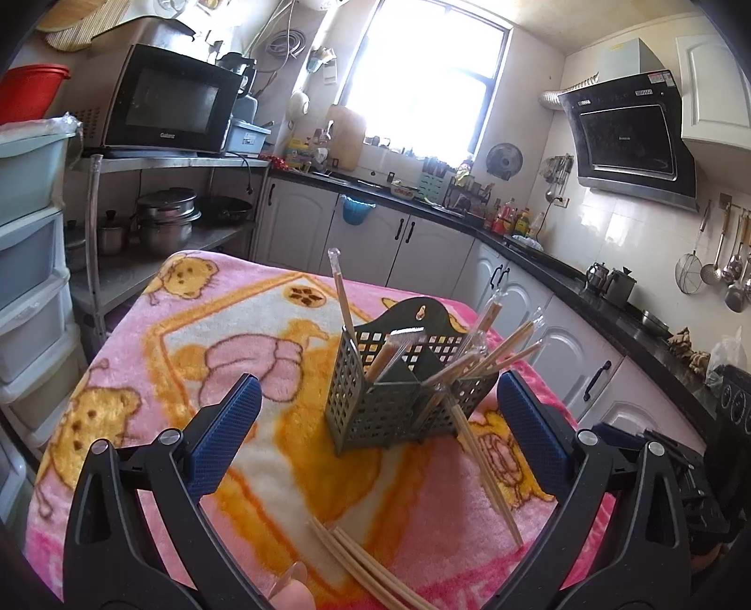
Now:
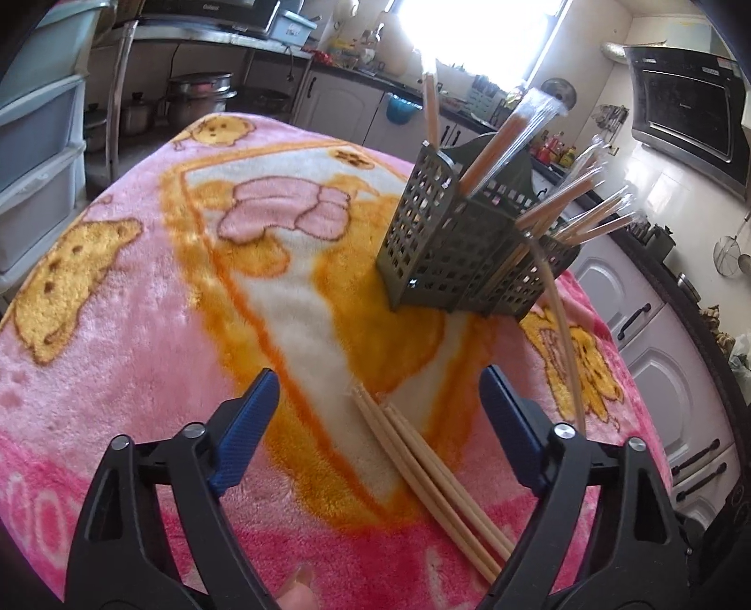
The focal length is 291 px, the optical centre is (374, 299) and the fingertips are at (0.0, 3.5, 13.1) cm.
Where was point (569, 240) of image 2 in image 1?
[488, 371]
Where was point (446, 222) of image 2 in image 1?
[361, 401]
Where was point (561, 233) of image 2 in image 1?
[478, 366]
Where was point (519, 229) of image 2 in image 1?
[429, 386]
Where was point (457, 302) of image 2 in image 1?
[391, 440]
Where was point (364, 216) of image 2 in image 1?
[314, 368]
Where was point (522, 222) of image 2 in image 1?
[428, 383]
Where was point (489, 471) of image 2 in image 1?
[419, 564]
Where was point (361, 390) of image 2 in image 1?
[315, 521]
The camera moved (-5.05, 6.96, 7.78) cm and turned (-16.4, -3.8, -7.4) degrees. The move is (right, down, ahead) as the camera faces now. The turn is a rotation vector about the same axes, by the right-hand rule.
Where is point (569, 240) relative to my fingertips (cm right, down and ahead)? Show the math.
Match in image 1: (488, 371)
Lens distortion: too large to triangulate
Estimated depth ≈ 23.6 cm
Right of the camera ≈ 19.3 cm
Down from the camera ≈ -5.8 cm
From the fingertips = (right, down, depth) - fingertips = (19.3, -5.8, 23.6) - (0.0, 3.5, 13.1) = (19.3, -9.3, 10.5) cm
If I closed now, would that point be between the fingertips? no
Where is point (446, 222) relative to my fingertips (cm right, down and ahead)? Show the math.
Match in image 1: (361, 401)
Lens distortion: too large to triangulate
Estimated depth ≈ 18.9 cm
Right of the camera ≈ 4.9 cm
Down from the camera ≈ -5.2 cm
From the fingertips = (right, down, depth) - fingertips = (4.9, -5.2, 18.9) - (0.0, 3.5, 13.1) = (4.9, -8.7, 5.8) cm
If I closed now, would that point be between the fingertips? no
